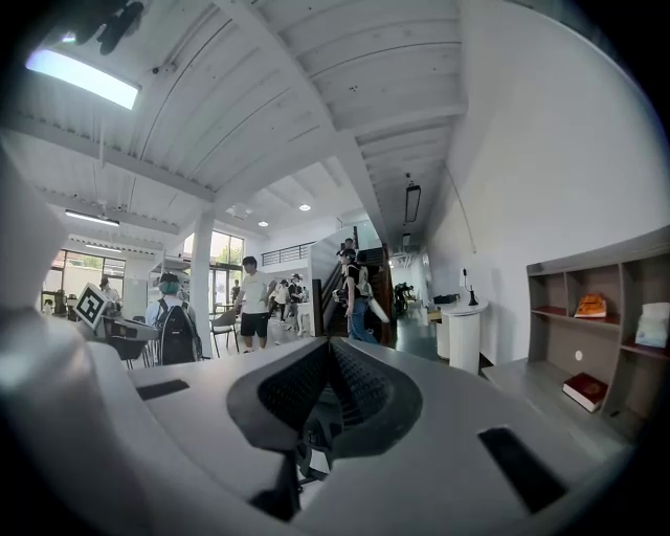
### Is the surface at (469,228) in front of the surface at (411,206), as seen from the camera?
1: Yes 2: No
1

### In three-dimensional space, how far apart are the surface at (345,334) and the surface at (231,169)?
1: 30.29 m 2: 3.51 m 3: 14.77 m 4: 7.20 m
2

### What's the depth to the surface at (289,142)?
1: 1.45 m 2: 2.28 m 3: 3.59 m 4: 0.92 m
1

### In this picture, how far from the camera is the surface at (204,305)?
1: 2.04 m 2: 4.32 m
1

### At what distance from the camera does the surface at (267,151) appear?
1: 3.29 m 2: 1.52 m
2

### Estimate the camera's range to the surface at (345,334).
1: 1.54 m 2: 3.21 m
2

### If you stretched a string from the surface at (289,142) straight to the surface at (267,151), how long would it be?
1: 0.28 m 2: 0.09 m 3: 0.16 m
1

### Compute the depth of the surface at (231,169) in camera coordinates.
1: 2.88 m 2: 1.67 m 3: 0.97 m 4: 0.56 m
2

